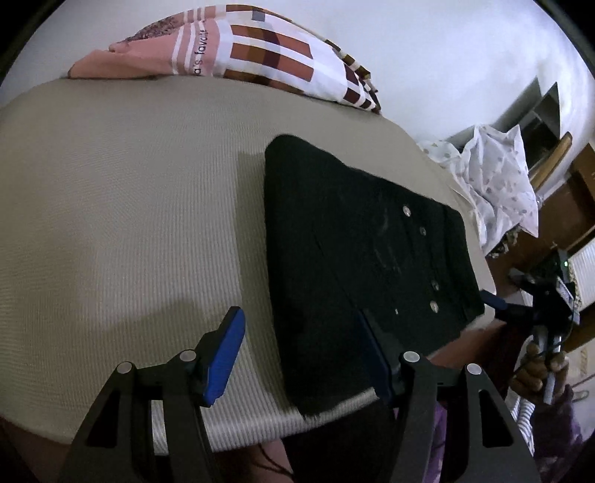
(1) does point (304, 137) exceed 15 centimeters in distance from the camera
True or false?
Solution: True.
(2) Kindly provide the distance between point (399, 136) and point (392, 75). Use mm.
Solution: 238
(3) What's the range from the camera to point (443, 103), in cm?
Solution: 63.8
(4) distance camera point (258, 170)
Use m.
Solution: 0.233
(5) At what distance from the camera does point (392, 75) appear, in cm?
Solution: 52.7
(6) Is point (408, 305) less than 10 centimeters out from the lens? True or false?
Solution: False.
